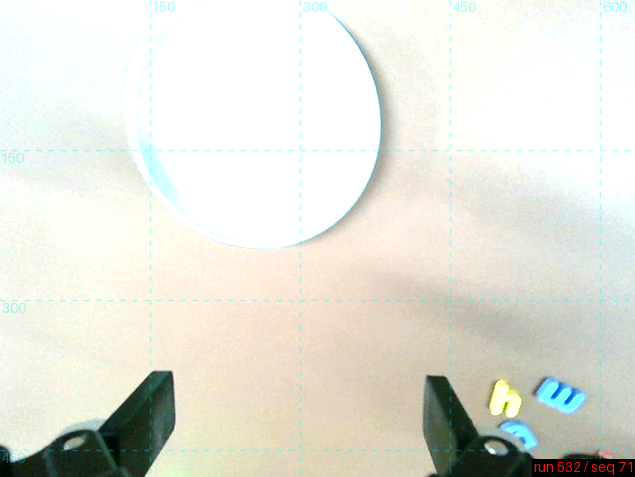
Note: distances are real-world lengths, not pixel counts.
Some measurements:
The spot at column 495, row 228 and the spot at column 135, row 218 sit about 32.4 cm from each other.
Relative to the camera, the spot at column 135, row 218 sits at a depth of 39.8 cm.
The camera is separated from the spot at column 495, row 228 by 35.7 cm.
